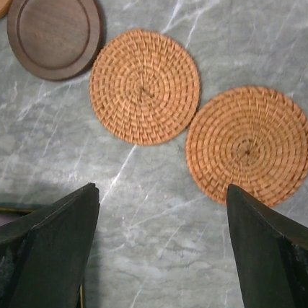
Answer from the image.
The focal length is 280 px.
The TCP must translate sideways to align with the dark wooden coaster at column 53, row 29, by 10.0 centimeters left.
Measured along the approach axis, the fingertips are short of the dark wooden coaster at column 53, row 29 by 16.2 centimeters.
